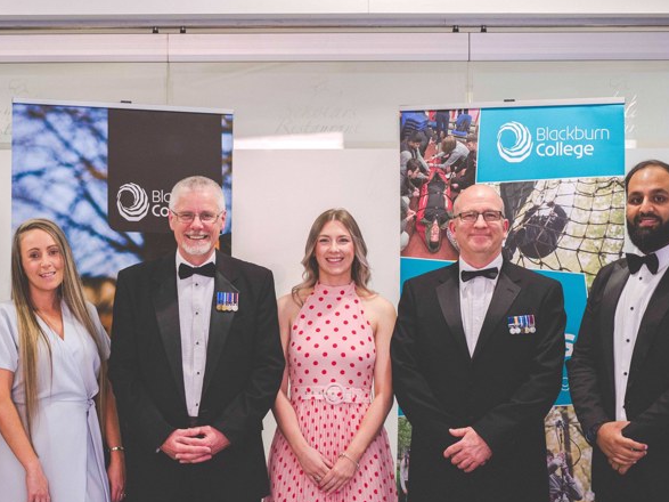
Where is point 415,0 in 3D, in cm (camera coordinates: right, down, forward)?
(49, -153, 466)

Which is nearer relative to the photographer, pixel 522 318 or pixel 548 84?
pixel 522 318

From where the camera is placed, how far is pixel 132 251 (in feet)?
12.5

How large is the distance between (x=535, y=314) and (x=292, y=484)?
1.26 metres

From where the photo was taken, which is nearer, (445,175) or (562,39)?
(445,175)

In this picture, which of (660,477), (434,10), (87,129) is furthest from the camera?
(434,10)

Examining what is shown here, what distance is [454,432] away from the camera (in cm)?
307

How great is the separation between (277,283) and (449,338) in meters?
1.84

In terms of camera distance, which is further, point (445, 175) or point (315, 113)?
point (315, 113)

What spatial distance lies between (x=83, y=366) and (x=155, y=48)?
242cm

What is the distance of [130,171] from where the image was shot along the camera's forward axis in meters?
3.81

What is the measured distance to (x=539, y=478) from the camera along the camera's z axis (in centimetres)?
316

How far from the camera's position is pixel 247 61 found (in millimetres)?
4823

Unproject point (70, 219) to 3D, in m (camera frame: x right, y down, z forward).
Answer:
(-1.34, -0.16, 3.74)

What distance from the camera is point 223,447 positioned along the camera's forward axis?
308 cm

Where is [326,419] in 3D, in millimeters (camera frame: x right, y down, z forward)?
(-36, 735, 3287)

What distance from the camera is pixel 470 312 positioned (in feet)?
10.7

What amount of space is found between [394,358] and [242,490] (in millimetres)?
851

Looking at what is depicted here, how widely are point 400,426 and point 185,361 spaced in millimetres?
1623

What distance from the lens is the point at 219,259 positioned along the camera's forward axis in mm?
3324

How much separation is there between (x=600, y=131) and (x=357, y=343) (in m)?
1.71

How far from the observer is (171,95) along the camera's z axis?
4.81m

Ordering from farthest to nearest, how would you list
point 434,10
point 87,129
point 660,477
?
point 434,10, point 87,129, point 660,477
